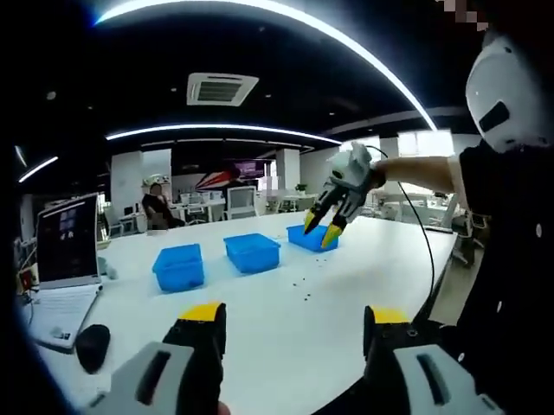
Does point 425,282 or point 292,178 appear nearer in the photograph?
point 425,282

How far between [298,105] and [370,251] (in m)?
3.39

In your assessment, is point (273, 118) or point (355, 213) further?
point (273, 118)

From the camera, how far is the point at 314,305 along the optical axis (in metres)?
0.29

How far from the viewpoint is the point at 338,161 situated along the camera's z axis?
29.5cm

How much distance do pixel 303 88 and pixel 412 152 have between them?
3.21m

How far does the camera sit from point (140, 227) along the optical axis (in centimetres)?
241.9

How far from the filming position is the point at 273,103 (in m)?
2.80

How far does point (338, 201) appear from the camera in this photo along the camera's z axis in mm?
370

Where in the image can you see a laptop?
[65, 242]

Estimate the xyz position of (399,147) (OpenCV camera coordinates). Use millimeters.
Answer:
(2918, -2046, 3904)

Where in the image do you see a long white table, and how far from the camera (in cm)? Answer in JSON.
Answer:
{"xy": [260, 320], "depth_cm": 25.3}

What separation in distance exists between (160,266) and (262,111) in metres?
3.57

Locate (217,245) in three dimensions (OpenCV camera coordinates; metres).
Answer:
(-0.261, 0.079, 0.624)

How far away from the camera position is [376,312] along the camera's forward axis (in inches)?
3.59

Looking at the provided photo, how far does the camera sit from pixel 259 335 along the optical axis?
0.22m

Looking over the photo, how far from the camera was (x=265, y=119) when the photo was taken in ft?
11.33

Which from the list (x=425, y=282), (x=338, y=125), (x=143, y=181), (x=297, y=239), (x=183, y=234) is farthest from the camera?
(x=338, y=125)

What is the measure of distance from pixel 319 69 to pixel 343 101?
113.5 cm
